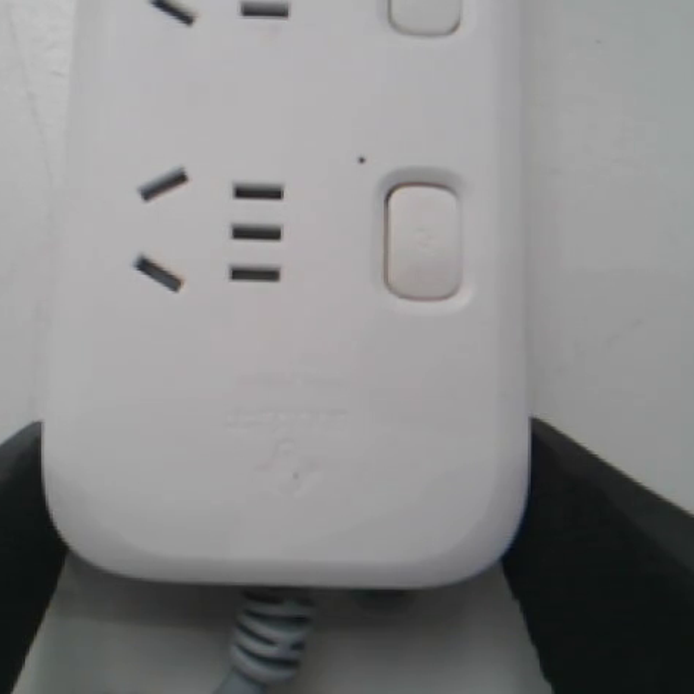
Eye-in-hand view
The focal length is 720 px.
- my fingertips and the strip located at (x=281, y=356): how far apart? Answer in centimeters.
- 3.1 cm from the fingertips.
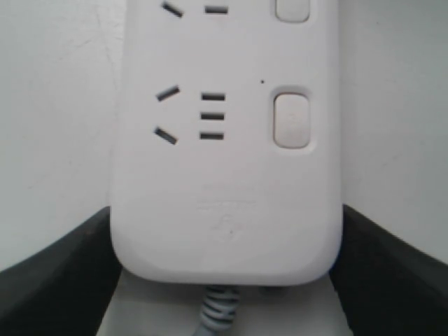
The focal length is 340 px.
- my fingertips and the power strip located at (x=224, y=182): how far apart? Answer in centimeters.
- 2.9 cm from the fingertips.
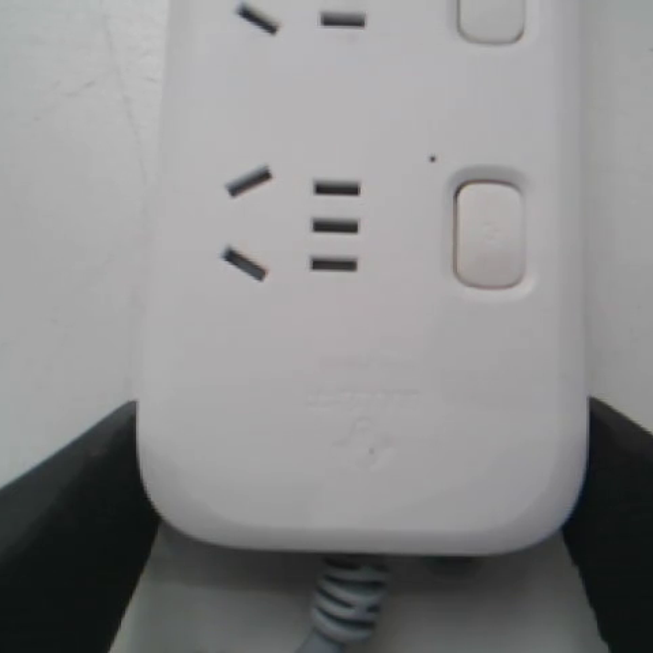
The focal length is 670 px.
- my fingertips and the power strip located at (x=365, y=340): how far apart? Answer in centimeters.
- 3.0 cm from the fingertips.
